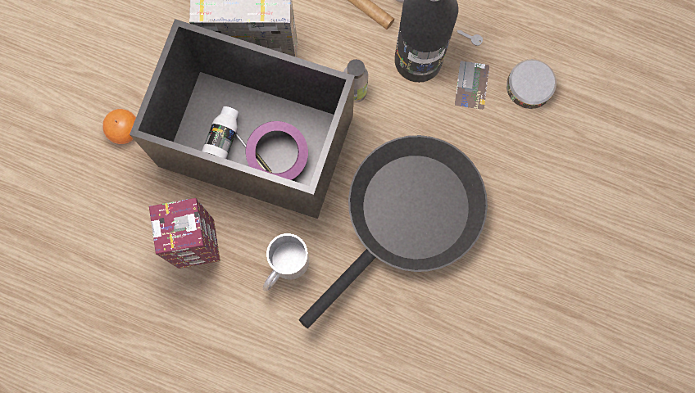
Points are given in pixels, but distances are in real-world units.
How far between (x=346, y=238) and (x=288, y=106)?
10.38 inches

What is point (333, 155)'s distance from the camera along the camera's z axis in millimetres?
1475

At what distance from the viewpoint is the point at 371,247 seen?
1.529 m

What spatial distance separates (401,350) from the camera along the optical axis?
5.021ft

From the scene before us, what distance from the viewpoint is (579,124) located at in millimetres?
1610

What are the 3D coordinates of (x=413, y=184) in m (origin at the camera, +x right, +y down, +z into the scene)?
(0.117, -0.021, 1.583)

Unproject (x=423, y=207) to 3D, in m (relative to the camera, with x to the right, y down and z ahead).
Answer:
(0.134, 0.020, 1.575)

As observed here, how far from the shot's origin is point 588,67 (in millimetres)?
1631

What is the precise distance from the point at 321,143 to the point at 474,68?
314mm

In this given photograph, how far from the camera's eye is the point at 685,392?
1.519 meters

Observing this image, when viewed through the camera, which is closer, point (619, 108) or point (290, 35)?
point (290, 35)

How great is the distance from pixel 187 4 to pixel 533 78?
0.647m

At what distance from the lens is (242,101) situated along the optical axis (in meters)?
1.612

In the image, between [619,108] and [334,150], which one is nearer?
[334,150]

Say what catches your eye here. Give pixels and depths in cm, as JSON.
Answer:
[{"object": "box", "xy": [184, 233], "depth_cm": 136.9}, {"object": "mug", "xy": [286, 259], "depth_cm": 155.6}]

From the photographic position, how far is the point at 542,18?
1649 mm

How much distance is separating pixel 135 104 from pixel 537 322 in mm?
812
